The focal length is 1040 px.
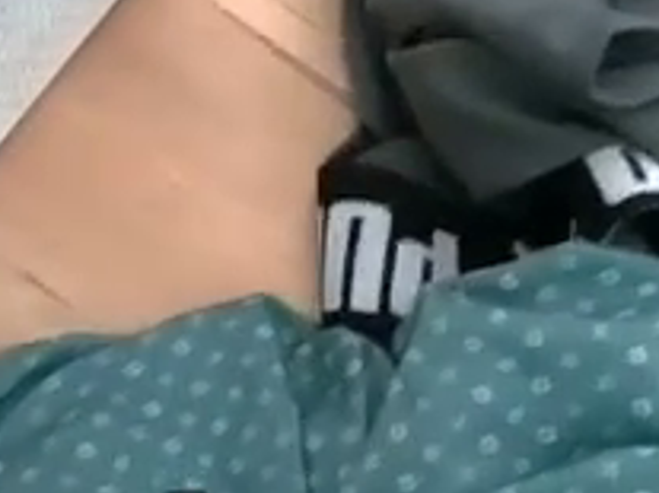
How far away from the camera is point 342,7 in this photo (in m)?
0.274

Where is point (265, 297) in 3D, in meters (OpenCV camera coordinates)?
(-0.015, 0.012, 0.236)

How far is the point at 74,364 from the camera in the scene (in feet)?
0.725

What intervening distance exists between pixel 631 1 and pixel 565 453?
3.77 inches

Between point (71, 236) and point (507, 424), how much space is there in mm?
113

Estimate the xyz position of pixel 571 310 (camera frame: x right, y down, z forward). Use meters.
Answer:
(0.047, 0.013, 0.204)

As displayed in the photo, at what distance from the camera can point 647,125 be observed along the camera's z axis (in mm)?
208

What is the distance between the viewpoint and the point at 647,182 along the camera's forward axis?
7.92 inches

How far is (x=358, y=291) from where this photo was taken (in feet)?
0.748

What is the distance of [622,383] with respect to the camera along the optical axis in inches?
7.65

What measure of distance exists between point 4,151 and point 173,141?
0.041 metres

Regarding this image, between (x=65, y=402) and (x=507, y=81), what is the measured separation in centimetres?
11.3

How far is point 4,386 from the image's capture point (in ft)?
0.709

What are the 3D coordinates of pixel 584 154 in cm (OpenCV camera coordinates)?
(5.1, -1.8, 21.2)

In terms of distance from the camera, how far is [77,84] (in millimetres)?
260

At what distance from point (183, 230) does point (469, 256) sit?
0.224 ft

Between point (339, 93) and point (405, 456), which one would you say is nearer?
point (405, 456)

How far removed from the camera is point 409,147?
0.803ft
